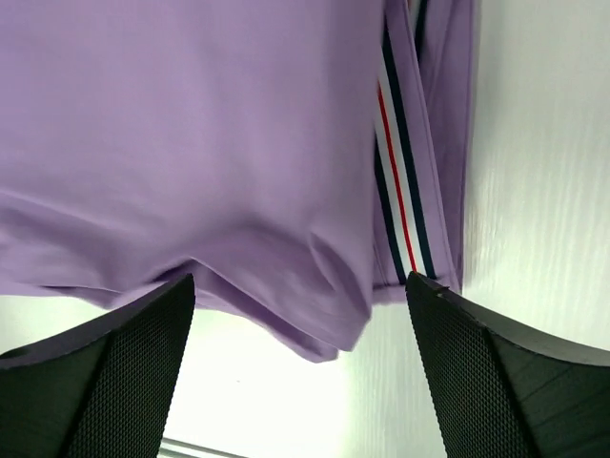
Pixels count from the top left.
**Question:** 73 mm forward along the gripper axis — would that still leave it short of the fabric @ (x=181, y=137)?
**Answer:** Yes.

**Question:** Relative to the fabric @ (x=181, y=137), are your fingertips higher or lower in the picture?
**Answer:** Lower.

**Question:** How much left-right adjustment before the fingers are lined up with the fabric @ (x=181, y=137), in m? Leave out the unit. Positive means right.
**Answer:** -0.073

